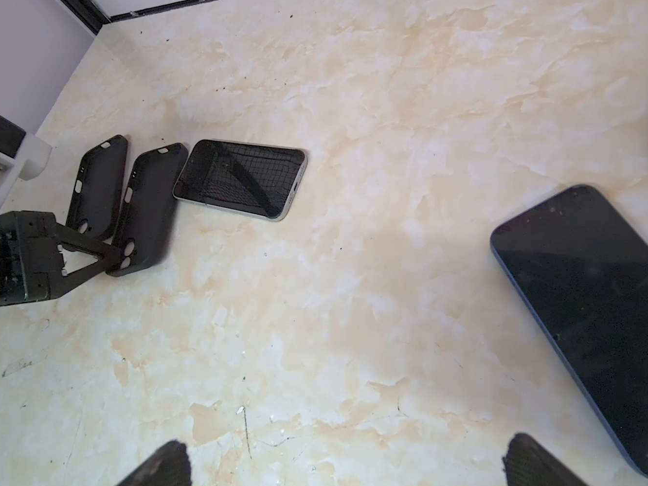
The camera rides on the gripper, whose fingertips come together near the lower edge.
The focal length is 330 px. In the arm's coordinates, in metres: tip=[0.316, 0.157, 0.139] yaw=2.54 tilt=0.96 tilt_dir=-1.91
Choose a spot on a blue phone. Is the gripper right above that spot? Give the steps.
Blue phone: at (640, 334)
Where the gripper would land: (412, 443)
Gap right in the image ≈ 0.128 m
Gap up in the image ≈ 0.049 m
Image right, in the arm's axes = (cos(yaw), sin(yaw)) = (cos(2.54), sin(2.54)) = (-0.824, 0.566)
Image up, in the arm's axes = (-sin(yaw), cos(yaw)) = (-0.566, -0.824)
Move = gap right · image right + gap up · image up = 0.128 · (-0.824, 0.566) + 0.049 · (-0.566, -0.824) = (-0.133, 0.032) m
Goal = tip + move = (0.316, 0.157) + (-0.133, 0.032) = (0.183, 0.189) m
Length of the move = √((-0.133)² + 0.032²) = 0.137 m
Lined up (within 0.02 m)? 0.137 ≥ 0.02, so no
